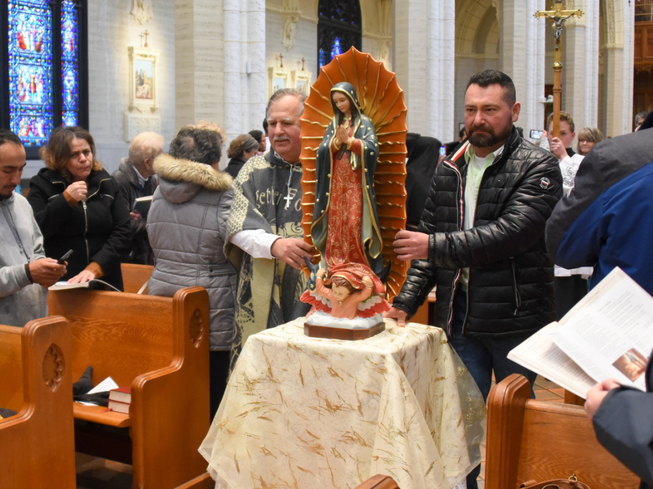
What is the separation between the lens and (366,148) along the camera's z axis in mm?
2541

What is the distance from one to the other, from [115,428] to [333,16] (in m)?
16.2

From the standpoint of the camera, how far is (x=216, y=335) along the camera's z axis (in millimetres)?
3562

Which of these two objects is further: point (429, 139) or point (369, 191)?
point (429, 139)

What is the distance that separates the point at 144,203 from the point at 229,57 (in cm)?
467

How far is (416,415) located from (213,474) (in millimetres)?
888

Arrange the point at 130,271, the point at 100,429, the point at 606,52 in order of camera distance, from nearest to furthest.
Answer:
1. the point at 100,429
2. the point at 130,271
3. the point at 606,52

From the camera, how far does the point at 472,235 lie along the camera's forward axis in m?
2.55

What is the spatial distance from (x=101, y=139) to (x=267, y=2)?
6.02 m

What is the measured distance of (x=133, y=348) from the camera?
3.61 m

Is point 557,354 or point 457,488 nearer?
point 557,354

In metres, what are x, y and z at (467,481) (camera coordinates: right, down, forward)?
(0.57, 0.96, 2.90)

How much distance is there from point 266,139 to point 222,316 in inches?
161

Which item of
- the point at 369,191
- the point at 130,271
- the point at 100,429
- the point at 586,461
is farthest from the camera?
the point at 130,271

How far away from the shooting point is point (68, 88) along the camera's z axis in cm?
1122

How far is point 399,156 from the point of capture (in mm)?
2667

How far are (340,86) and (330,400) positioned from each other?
111 centimetres

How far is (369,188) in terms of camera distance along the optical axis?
2572 millimetres

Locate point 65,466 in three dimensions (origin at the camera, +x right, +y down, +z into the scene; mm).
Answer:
(-1093, 930, 3003)

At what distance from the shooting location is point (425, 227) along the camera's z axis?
2.92 metres

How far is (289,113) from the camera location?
119 inches

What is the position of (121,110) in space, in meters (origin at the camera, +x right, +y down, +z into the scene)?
(-3.30, -2.16, 11.55)
